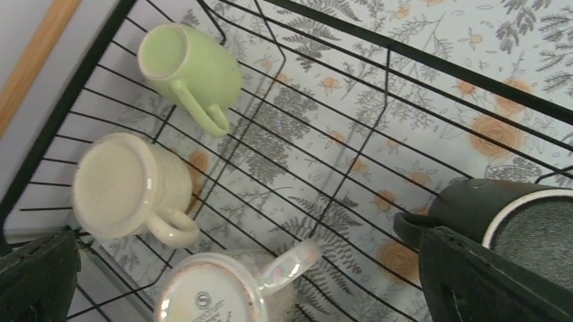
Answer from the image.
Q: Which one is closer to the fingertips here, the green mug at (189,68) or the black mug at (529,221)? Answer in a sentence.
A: Between the green mug at (189,68) and the black mug at (529,221), the closer to the fingers is the black mug.
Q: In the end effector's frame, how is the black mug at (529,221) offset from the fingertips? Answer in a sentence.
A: In the end effector's own frame, reaching the black mug at (529,221) takes a move of 155 mm right, 62 mm down and 85 mm forward.
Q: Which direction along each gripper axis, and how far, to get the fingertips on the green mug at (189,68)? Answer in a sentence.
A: In the end effector's own frame, reaching the green mug at (189,68) takes a move of 52 mm left, 29 mm down and 253 mm forward.
